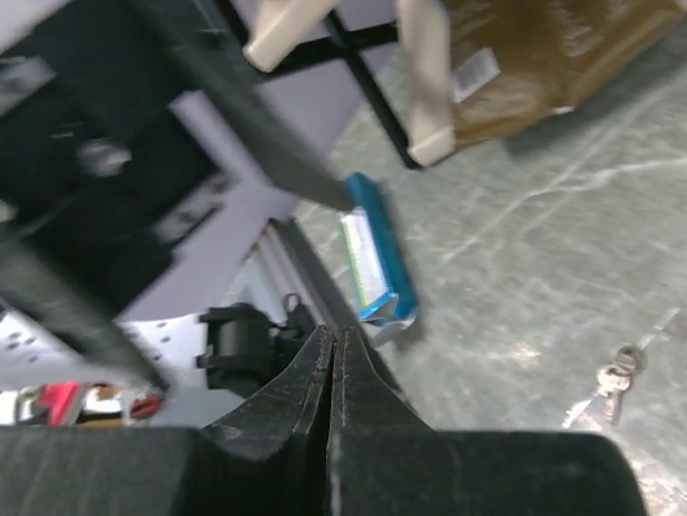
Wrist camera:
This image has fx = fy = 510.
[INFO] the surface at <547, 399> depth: 382 mm
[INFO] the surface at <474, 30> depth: 477 mm
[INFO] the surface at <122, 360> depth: 158 mm
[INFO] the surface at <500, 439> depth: 33 mm
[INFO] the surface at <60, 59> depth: 188 mm
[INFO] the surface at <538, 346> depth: 402 mm
